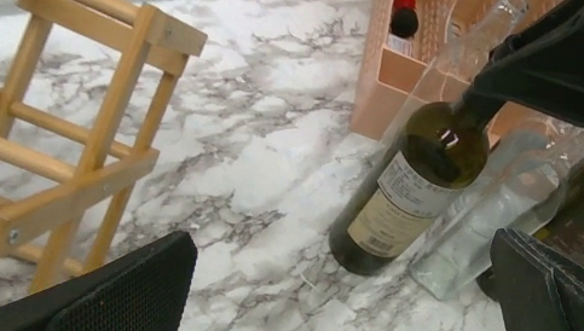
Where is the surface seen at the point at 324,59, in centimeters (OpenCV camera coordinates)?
(4.6, -14.2, 70.7)

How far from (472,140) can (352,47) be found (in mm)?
392

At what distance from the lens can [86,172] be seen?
0.329 m

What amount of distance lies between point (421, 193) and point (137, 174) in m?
0.216

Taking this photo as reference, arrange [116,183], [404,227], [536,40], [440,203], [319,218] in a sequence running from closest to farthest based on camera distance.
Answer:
1. [536,40]
2. [116,183]
3. [440,203]
4. [404,227]
5. [319,218]

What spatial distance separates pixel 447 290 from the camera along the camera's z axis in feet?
1.795

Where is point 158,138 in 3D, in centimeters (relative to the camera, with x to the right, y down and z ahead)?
(-13.4, -2.8, 56.6)

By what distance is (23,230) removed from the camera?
0.816ft

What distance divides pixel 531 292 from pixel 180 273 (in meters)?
0.089

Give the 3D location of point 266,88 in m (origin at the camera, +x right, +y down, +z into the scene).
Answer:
(-0.028, -0.093, 0.648)

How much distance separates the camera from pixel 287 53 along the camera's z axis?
2.278 ft

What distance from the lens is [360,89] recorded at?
64.5 centimetres

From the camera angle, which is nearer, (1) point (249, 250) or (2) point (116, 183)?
(2) point (116, 183)

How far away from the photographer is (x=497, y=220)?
45.7 centimetres

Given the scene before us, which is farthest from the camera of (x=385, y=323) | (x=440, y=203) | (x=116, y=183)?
(x=385, y=323)

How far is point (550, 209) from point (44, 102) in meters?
0.497

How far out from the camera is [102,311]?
10.3 cm

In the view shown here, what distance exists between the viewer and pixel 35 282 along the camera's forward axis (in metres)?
0.343

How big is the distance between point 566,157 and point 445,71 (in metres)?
0.141

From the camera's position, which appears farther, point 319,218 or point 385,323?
point 319,218

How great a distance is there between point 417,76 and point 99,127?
41.3 cm

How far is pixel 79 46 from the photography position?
606 mm

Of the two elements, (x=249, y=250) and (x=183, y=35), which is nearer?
(x=183, y=35)
